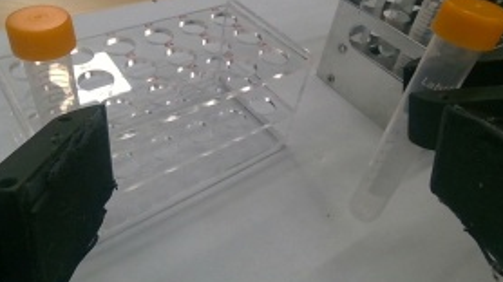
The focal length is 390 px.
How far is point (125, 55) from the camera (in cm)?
20.9
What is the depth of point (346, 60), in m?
0.31
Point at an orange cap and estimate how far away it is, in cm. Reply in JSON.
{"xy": [38, 26], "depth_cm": 12.7}
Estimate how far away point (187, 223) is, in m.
0.22
